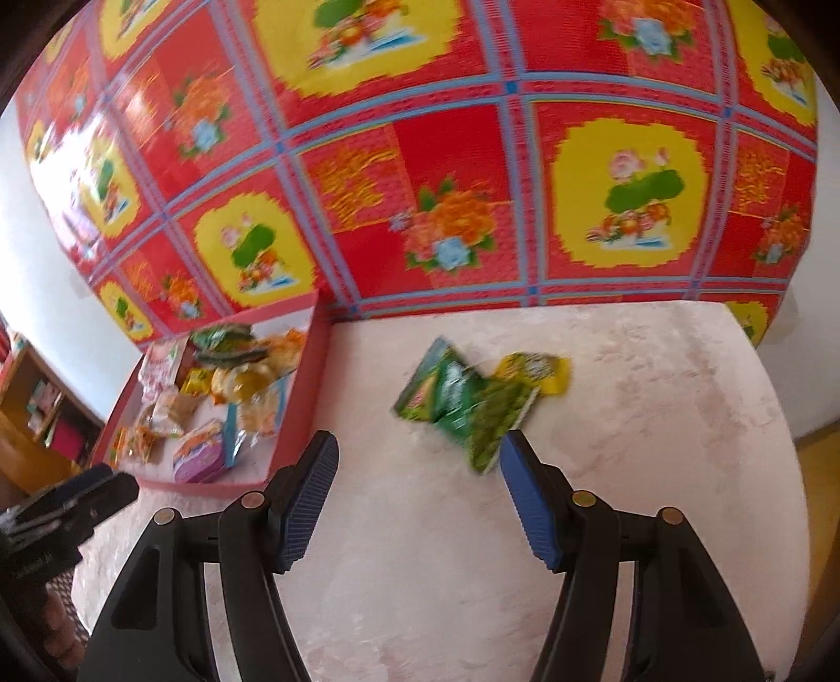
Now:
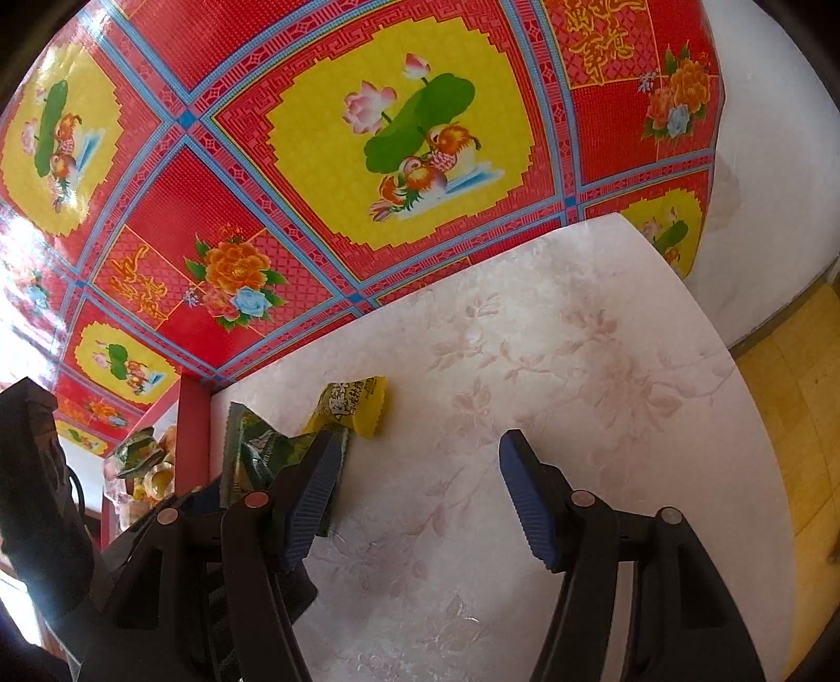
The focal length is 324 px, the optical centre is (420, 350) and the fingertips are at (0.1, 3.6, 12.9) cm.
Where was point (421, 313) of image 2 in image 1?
[587, 320]
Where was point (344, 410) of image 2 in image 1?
[541, 374]
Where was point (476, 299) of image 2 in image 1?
[628, 324]
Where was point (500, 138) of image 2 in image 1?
[681, 224]
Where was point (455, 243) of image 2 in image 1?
[619, 281]
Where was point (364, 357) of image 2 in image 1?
[539, 337]
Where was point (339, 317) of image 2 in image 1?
[508, 300]
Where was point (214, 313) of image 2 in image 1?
[409, 246]
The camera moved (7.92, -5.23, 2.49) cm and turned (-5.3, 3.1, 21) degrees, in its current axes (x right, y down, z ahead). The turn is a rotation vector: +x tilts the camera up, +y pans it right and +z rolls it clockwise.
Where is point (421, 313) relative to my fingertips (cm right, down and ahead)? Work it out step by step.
In image 1: (587, 320)
Lens distortion: too large to triangulate
Estimated depth ≈ 16.2 cm
Right of the camera = (x - centre x) · depth / focal length = (421 - 420) · 16.2 / 324 = 0.0 cm
Down from the camera = (y - centre y) · depth / focal length = (313 - 350) · 16.2 / 324 = -1.8 cm
From the fingertips = (right, down, depth) - fingertips = (0.0, -1.8, 16.2) - (0.1, 3.6, 12.9) = (-0.1, -5.4, 3.3) cm
Between the fingers? no
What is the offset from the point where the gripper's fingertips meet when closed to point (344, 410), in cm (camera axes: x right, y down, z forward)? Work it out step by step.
In image 1: (541, 374)
Lens distortion: small
Corrected for the turn = (541, 374) rotated by (5.3, -3.1, -21) degrees = (517, 303)
Shift in x = 517 - 344 = 173 px
Pixels from centre = 517 - 420 = 97 px
Depth = (focal length · move right - pixels from centre · move ahead) / shift = (324 · 7.92 - 97 · 2.49) / 173 = (2566.08 - 241.53) / 173 = 2324.55 / 173 = 13.4 cm
Right of the camera ≈ -3.3 cm
Down from the camera ≈ 2.6 cm
From the fingertips = (right, down, depth) - fingertips = (-3.3, 2.6, 13.4) - (0.1, 3.6, 12.9) = (-3.4, -1.0, 0.5) cm
Between the fingers? maybe
